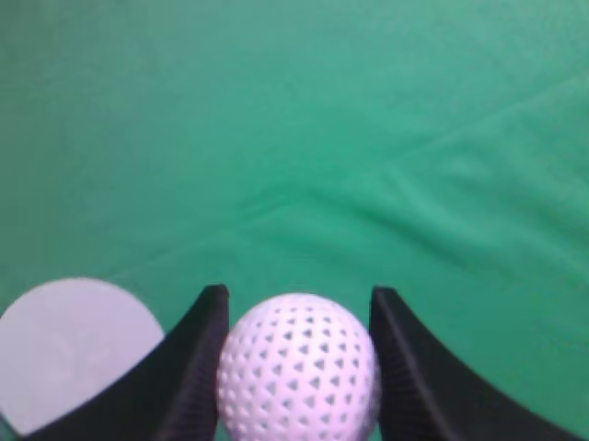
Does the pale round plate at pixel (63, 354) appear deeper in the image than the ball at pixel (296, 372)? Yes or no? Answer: Yes
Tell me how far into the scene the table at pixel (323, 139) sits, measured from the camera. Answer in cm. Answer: It's roughly 27.0 cm from the lens.
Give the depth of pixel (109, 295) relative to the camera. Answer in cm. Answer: 29.1 cm from the camera.
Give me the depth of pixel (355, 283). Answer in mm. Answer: 269 mm or so.
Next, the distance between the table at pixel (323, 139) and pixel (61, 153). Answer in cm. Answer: approx 17.3 cm
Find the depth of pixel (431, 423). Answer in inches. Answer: I'd estimate 2.6 in.
